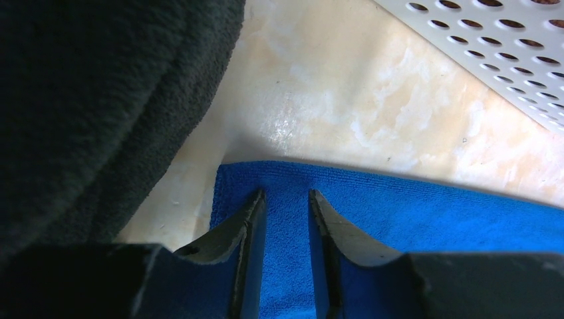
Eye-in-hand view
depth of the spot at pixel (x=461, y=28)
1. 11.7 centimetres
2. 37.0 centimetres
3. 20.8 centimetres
1
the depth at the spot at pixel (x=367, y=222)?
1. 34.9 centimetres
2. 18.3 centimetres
2
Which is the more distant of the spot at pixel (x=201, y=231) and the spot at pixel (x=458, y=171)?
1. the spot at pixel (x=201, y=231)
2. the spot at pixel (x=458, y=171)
2
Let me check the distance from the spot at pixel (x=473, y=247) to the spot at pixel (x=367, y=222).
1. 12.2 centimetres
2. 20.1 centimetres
1
